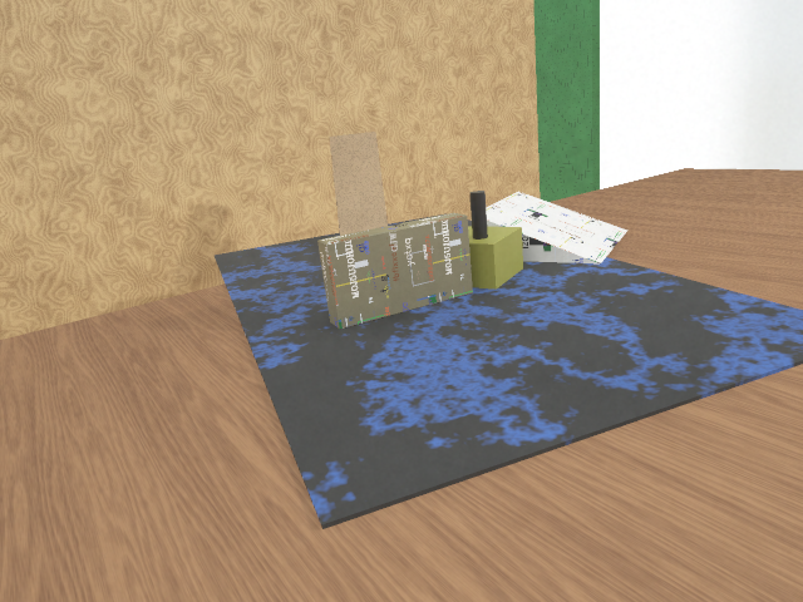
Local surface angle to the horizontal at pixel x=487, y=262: 90 degrees
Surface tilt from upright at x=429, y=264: 0 degrees
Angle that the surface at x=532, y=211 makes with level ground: 21 degrees
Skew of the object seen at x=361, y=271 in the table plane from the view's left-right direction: 27 degrees
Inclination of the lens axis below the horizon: 18 degrees
